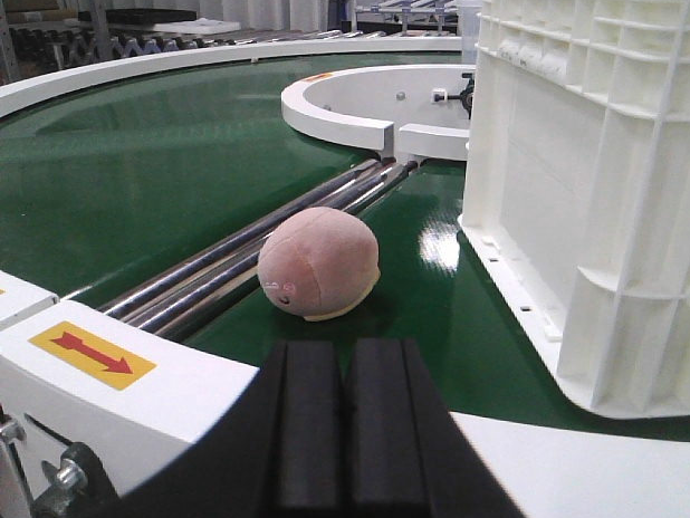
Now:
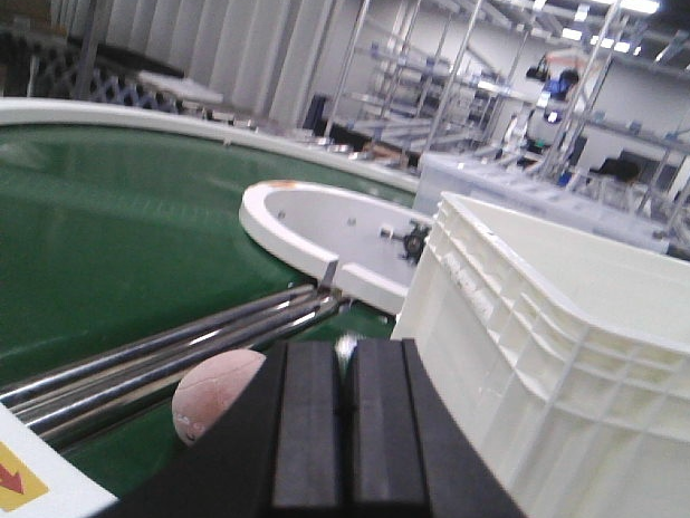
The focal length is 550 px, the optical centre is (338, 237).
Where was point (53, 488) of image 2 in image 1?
[160, 363]
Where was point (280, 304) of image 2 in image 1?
[346, 183]
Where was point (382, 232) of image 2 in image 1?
[436, 97]
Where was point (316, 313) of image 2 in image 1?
[385, 181]
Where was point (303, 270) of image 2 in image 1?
[361, 145]
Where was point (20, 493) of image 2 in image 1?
[129, 373]
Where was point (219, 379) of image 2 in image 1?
[293, 236]
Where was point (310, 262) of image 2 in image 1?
[366, 135]
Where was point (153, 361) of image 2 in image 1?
[237, 256]
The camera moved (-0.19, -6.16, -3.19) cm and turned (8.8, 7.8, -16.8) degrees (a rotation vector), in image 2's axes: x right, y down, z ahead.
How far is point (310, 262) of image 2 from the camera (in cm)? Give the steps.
Match in image 1: (366, 135)
Lens distortion: small
Without the rotation = (366, 135) rotated by (-8.8, -7.8, 16.8) degrees = (308, 221)
Parallax in y = 221 − 262 = -41 px
Pixels from centre = 221 − 237 = -16 px
Depth = (focal length × move down − pixels from centre × move ahead) / parallax = (550 × (-6.16) − (-16) × (-3.19)) / (-41) = (-3388 − 51.04) / (-41) = -3439.04 / (-41) = 83.9 cm
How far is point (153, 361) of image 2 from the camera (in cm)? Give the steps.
Match in image 1: (237, 256)
Lens distortion: small
Without the rotation = (237, 256) rotated by (-8.8, -7.8, 16.8) degrees = (142, 300)
Parallax in y = 300 − 361 = -61 px
Pixels from centre = 300 − 237 = 63 px
Depth = (focal length × move down − pixels from centre × move ahead) / parallax = (550 × (-6.16) − 63 × (-3.19)) / (-61) = (-3388 − (-200.97)) / (-61) = -3187.03 / (-61) = 52.2 cm
